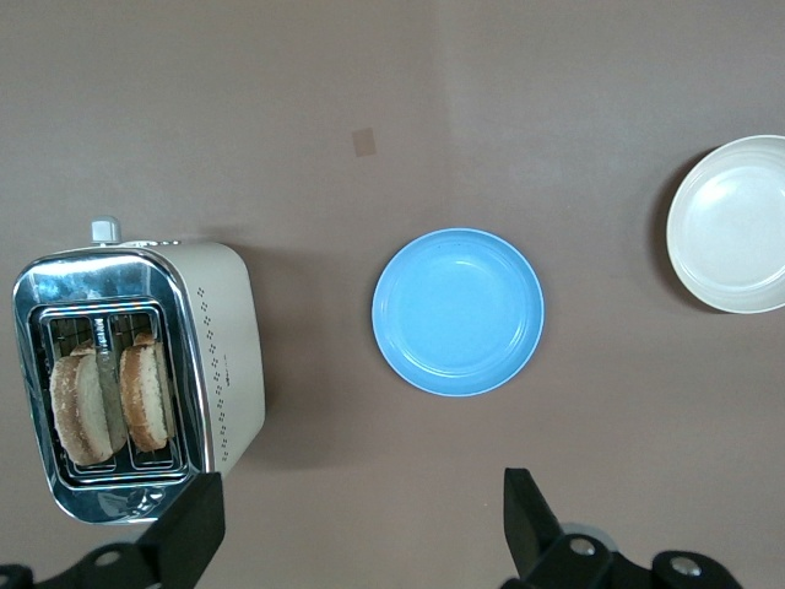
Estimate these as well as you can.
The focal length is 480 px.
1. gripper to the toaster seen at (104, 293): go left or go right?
Left.
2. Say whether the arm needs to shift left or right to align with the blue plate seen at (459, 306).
Right.
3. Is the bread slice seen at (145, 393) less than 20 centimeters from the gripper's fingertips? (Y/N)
N.
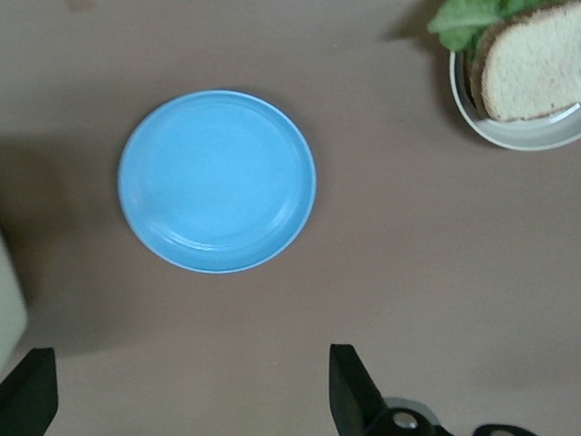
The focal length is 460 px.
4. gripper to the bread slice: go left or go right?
Right.
